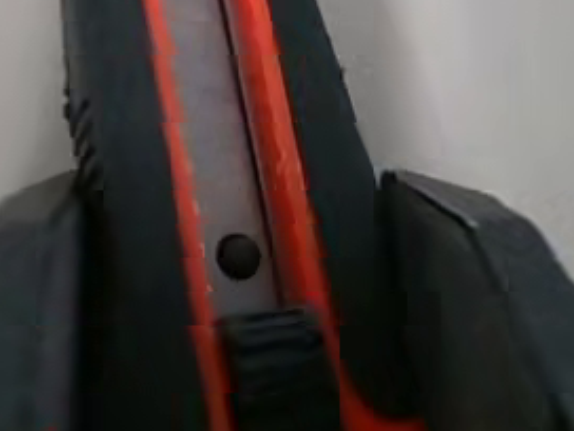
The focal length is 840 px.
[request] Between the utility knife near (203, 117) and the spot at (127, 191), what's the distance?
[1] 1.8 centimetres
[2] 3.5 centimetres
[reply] [1] 1.8 centimetres
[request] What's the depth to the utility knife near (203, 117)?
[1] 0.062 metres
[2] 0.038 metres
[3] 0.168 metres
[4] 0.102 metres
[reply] [4] 0.102 metres
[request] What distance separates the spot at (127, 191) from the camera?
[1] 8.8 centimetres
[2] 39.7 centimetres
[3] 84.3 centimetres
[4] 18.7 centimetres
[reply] [1] 8.8 centimetres
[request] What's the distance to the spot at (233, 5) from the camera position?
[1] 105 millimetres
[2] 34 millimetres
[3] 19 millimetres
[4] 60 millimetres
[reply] [1] 105 millimetres
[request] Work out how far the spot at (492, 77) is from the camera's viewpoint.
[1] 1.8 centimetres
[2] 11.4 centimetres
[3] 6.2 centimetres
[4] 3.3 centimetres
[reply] [2] 11.4 centimetres
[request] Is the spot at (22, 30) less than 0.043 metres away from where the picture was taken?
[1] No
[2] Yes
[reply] [1] No
